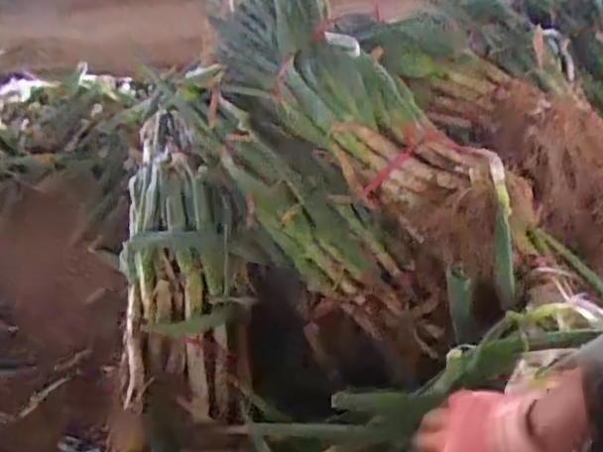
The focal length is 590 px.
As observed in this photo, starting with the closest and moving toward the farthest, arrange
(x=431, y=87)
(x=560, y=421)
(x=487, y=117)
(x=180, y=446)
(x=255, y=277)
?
1. (x=560, y=421)
2. (x=180, y=446)
3. (x=255, y=277)
4. (x=487, y=117)
5. (x=431, y=87)

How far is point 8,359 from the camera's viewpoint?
0.948m

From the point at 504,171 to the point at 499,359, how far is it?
11.45 inches

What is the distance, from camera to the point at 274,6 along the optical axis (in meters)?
1.210

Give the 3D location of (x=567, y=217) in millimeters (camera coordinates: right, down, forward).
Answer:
(478, -15, 1068)

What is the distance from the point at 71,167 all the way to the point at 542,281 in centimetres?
112.4

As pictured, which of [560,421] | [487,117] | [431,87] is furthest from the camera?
[431,87]

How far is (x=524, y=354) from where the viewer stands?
2.484 ft

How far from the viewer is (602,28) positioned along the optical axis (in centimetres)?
152.0

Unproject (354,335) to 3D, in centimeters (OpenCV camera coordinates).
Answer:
(8.5, 17.6, 95.3)

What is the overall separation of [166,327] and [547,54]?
0.979 m

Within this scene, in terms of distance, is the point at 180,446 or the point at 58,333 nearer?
the point at 180,446

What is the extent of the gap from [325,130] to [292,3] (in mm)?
289

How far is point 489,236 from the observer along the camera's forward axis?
93.0 cm

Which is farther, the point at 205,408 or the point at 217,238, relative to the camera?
the point at 217,238

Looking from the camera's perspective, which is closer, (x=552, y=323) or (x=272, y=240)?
(x=552, y=323)

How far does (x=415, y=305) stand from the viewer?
0.876 meters

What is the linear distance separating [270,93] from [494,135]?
0.438 metres

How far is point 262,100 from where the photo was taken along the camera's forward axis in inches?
46.63

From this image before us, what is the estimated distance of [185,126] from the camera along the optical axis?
1218mm

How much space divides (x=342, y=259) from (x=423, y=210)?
15.4 centimetres

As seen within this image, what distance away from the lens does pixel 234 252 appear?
1001 mm

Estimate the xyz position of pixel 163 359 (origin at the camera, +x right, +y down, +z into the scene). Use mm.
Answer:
(-201, 194, 864)
